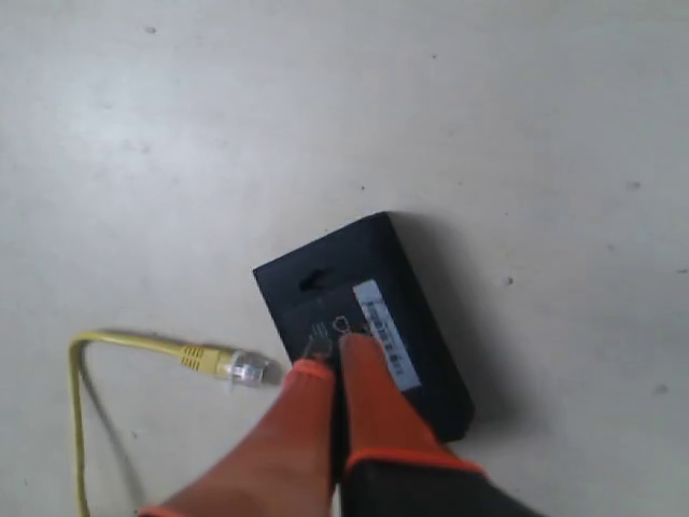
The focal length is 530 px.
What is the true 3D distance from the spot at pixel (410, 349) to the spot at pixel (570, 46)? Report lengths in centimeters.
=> The spot at pixel (410, 349) and the spot at pixel (570, 46) sit about 11.1 centimeters from each other.
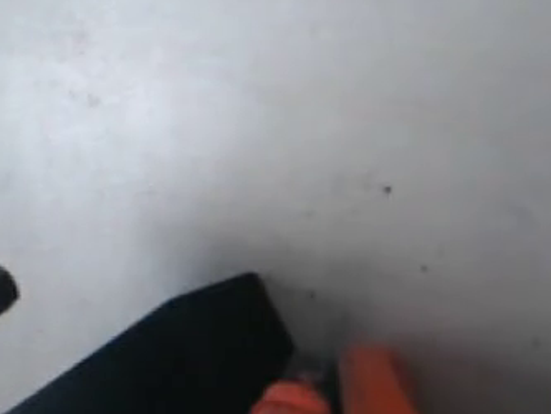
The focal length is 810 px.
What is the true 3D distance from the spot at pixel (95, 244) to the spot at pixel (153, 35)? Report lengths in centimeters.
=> The spot at pixel (95, 244) and the spot at pixel (153, 35) sit about 4.4 centimeters from each other.
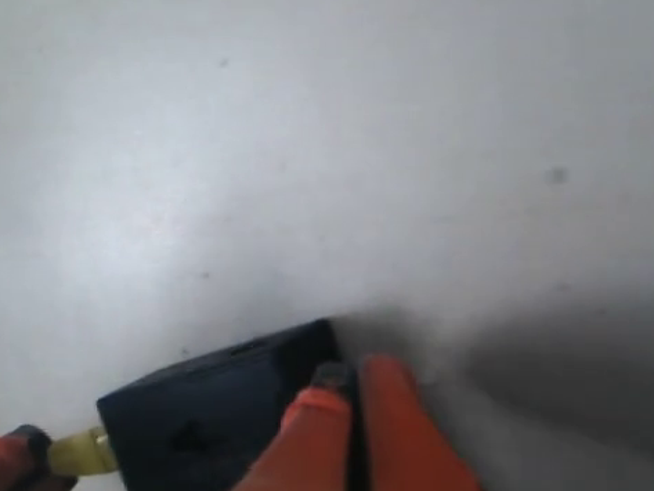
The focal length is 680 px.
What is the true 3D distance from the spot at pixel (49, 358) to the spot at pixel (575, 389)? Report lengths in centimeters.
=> The spot at pixel (49, 358) and the spot at pixel (575, 389) sit about 16.0 centimeters from each other.
